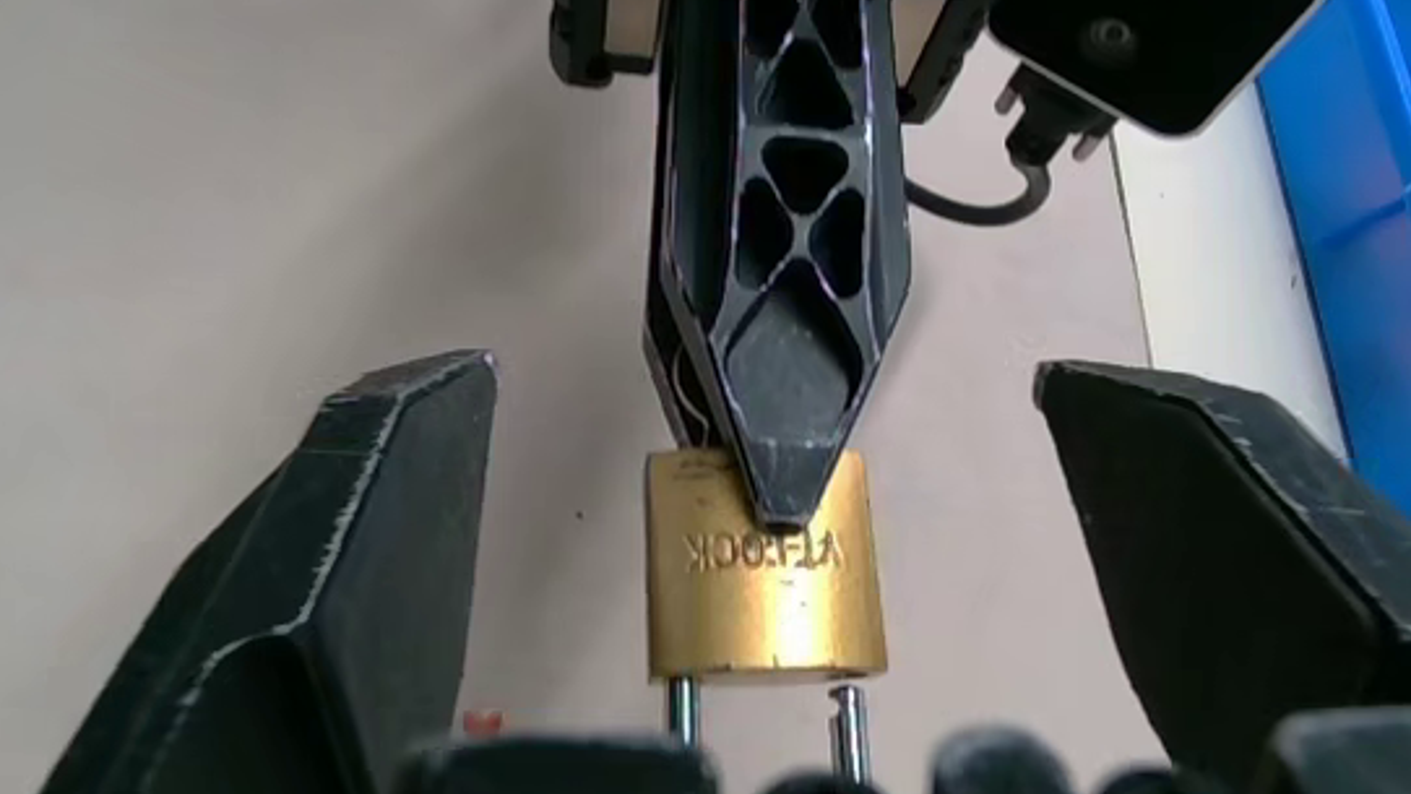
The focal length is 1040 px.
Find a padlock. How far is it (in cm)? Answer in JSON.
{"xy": [766, 563], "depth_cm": 11.3}
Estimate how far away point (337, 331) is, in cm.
19.2
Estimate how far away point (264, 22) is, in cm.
21.0
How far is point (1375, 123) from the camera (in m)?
0.410
